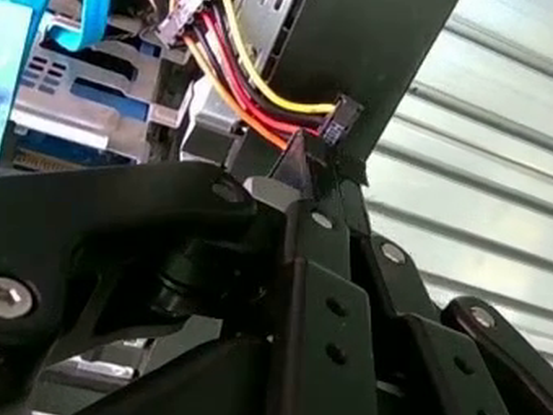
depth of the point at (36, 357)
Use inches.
2.7
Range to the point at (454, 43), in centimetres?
35.6
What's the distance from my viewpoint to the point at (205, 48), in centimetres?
16.3
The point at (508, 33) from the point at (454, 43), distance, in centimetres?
3.0
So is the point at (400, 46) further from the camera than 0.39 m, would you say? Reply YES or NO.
NO
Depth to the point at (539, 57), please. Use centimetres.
36.4
